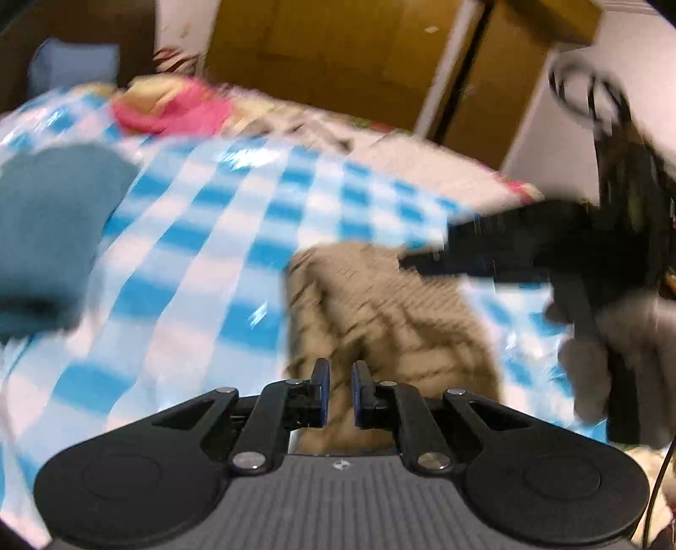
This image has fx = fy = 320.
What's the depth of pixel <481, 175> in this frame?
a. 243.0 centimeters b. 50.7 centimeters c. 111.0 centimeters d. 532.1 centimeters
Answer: c.
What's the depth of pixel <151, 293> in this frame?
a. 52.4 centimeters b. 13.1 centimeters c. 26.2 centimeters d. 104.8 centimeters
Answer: c.
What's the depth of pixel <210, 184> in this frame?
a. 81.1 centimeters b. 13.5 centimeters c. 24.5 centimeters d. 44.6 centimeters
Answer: d.
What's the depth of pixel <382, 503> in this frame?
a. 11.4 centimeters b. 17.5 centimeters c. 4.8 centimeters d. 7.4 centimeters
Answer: c.
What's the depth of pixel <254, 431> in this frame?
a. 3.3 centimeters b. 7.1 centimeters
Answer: b.
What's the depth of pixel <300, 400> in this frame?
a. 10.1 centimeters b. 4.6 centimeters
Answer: a.
